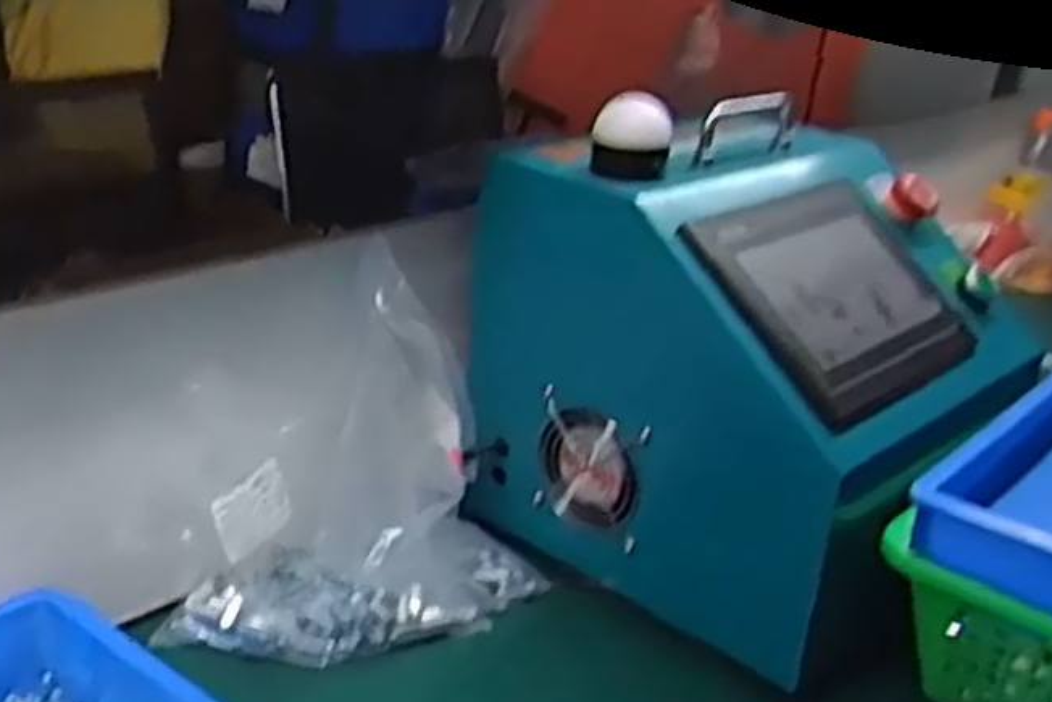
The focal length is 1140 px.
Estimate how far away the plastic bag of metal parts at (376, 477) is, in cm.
72.3
